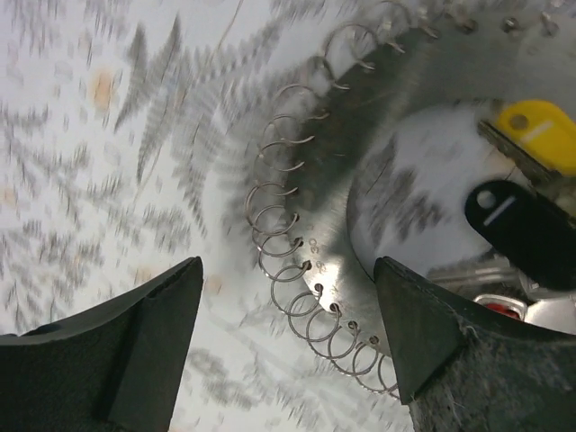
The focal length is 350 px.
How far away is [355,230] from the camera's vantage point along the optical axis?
0.15 metres

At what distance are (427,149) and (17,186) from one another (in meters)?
0.22

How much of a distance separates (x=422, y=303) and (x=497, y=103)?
7.9 centimetres

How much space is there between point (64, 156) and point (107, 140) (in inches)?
1.21

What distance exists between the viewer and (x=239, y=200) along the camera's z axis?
16.2 cm

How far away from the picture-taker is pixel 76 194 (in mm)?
188

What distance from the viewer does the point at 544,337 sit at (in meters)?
0.06

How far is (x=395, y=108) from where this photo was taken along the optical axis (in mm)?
133

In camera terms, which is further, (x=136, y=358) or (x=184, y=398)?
(x=184, y=398)

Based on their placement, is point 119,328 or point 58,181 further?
point 58,181

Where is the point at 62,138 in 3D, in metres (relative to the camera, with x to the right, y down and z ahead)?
(-0.119, -0.043, 0.181)

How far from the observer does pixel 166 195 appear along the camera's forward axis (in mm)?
173

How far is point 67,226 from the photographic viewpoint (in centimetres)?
19.7

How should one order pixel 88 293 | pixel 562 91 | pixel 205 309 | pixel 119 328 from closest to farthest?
pixel 119 328 → pixel 562 91 → pixel 205 309 → pixel 88 293

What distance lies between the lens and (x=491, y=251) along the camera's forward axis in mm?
137

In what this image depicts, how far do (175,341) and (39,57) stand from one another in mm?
160

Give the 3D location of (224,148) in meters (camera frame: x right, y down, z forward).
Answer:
(-0.030, -0.032, 0.157)

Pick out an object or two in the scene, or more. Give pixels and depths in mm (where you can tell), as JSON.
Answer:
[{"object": "black-headed key", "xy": [517, 225], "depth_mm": 130}, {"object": "flat silvery metal keyring", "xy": [328, 216]}, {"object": "yellow-headed key", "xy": [540, 133], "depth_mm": 119}]
